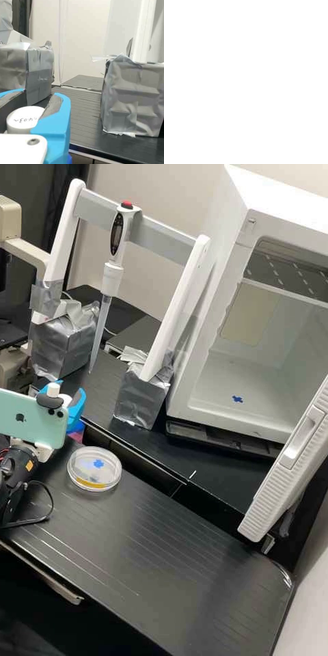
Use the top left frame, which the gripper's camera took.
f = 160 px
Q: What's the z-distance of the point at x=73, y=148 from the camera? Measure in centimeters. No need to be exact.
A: 22
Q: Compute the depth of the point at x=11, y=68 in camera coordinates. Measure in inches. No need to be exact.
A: 12
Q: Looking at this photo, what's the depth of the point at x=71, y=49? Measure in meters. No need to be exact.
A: 0.92
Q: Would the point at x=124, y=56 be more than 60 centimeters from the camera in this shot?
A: No.
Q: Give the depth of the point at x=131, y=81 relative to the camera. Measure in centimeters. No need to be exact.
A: 24
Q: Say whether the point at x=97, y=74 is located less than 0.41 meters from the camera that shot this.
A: No.
